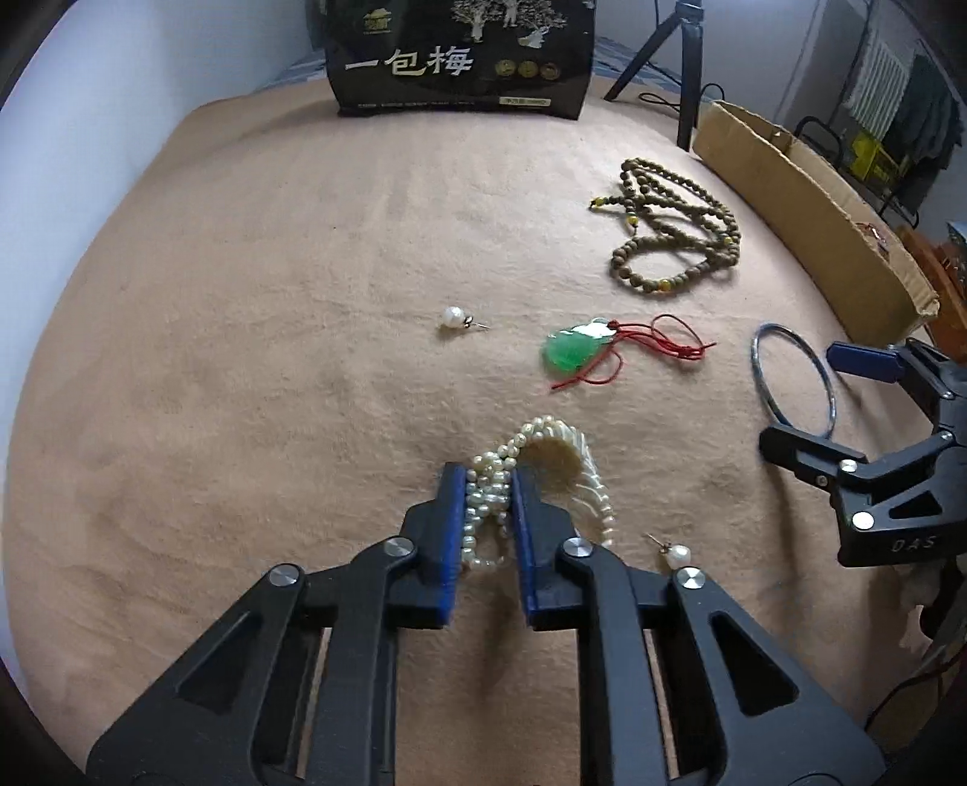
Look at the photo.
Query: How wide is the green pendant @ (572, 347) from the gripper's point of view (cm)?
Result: roughly 1.5 cm
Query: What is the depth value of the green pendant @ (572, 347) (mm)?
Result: roughly 144 mm
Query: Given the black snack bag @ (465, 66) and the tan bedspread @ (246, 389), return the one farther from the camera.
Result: the black snack bag
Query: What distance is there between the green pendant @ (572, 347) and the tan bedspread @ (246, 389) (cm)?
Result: roughly 13.3 cm
